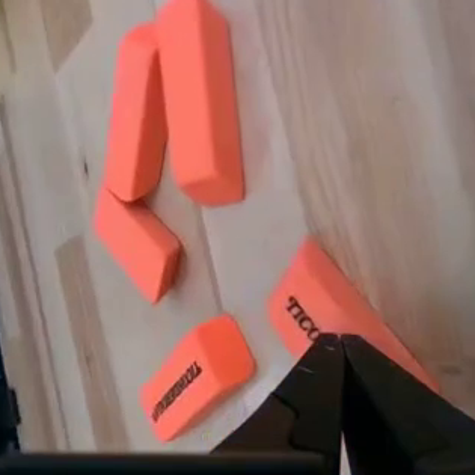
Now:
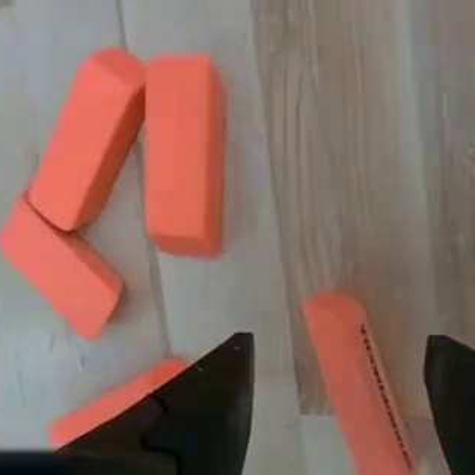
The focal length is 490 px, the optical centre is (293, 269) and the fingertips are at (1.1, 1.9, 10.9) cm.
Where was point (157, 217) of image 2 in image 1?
[180, 167]
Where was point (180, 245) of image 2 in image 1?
[205, 190]
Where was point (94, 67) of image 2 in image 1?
[127, 44]
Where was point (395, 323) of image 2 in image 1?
[416, 226]
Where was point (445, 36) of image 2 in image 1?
out of view
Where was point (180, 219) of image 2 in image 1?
[195, 161]
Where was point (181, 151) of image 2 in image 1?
[188, 92]
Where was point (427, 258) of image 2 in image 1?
[438, 130]
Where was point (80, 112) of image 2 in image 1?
[123, 88]
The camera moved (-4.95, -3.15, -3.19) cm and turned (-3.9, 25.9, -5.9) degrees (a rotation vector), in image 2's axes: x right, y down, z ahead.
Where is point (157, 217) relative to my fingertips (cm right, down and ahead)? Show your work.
Same point in image 1: (180, 167)
Lens distortion: small
With the camera's turn undone = (180, 167) rotated by (3.9, -25.9, 5.9) degrees = (-90, 73)
Parallax in x = -90 − 157 = -247 px
Pixels from centre = -90 − 293 = -383 px
Depth = (focal length × move right − pixels from centre × move ahead) / parallax = (490 × (-4.95) − (-383) × (-3.19)) / (-247) = (-2425.5 − 1221.77) / (-247) = -3647.27 / (-247) = 14.8 cm
Right of the camera = (x − centre x) × depth / focal length = (157 − 293) × 14.8 / 490 = -4.1 cm
Down from the camera = (y − centre y) × depth / focal length = (217 − 269) × 14.8 / 490 = -1.6 cm
From the fingertips = (right, down, depth) − fingertips = (-4.1, -1.6, 14.8) − (1.1, 1.9, 10.9) = (-5.2, -3.5, 3.9) cm
Between the fingers? no
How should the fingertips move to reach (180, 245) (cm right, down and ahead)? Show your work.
Same point in image 1: (205, 190)
Lens distortion: small
With the camera's turn undone = (205, 190) rotated by (3.9, -25.9, 5.9) degrees = (-54, 110)
Parallax in x = -54 − 180 = -234 px
Pixels from centre = -54 − 293 = -347 px
Depth = (focal length × move right − pixels from centre × move ahead) / parallax = (490 × (-4.95) − (-347) × (-3.19)) / (-234) = (-2425.5 − 1106.93) / (-234) = -3532.43 / (-234) = 15.1 cm
Right of the camera = (x − centre x) × depth / focal length = (180 − 293) × 15.1 / 490 = -3.5 cm
Down from the camera = (y − centre y) × depth / focal length = (245 − 269) × 15.1 / 490 = -0.7 cm
From the fingertips = (right, down, depth) − fingertips = (-3.5, -0.7, 15.1) − (1.1, 1.9, 10.9) = (-4.6, -2.6, 4.2) cm
Between the fingers? no
